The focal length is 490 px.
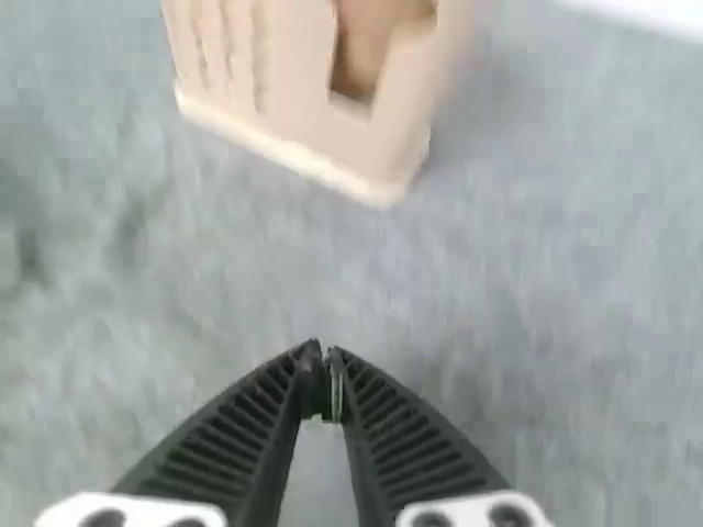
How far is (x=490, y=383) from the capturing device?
0.753ft

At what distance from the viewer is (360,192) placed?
0.27 metres

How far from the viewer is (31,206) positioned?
230mm

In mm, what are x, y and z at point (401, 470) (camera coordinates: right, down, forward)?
(7, 36, 86)

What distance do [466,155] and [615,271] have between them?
10.4 centimetres

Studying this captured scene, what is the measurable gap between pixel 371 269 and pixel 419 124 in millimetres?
73

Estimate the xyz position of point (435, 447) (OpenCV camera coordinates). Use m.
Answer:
(0.013, 0.034, 0.091)

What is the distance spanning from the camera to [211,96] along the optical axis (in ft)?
0.87

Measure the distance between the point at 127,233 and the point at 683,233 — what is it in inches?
11.99

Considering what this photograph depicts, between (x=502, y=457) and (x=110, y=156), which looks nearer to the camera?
(x=502, y=457)

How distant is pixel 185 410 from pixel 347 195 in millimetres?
130

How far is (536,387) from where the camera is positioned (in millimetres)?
234

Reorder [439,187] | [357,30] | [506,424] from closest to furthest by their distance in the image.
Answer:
[357,30] < [506,424] < [439,187]

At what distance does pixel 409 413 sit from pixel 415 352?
132mm

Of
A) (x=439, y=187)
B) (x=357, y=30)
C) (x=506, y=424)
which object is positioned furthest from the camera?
(x=439, y=187)

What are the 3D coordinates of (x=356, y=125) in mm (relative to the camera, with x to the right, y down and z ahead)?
(-3, -68, 242)

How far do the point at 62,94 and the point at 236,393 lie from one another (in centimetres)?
23.8

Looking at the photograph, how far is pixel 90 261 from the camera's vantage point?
22.4cm

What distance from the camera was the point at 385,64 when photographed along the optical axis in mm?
202

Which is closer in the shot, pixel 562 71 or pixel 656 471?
pixel 656 471

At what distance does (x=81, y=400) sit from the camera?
0.20 metres

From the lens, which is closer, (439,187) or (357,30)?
(357,30)

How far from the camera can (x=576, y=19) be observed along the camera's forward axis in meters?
0.37
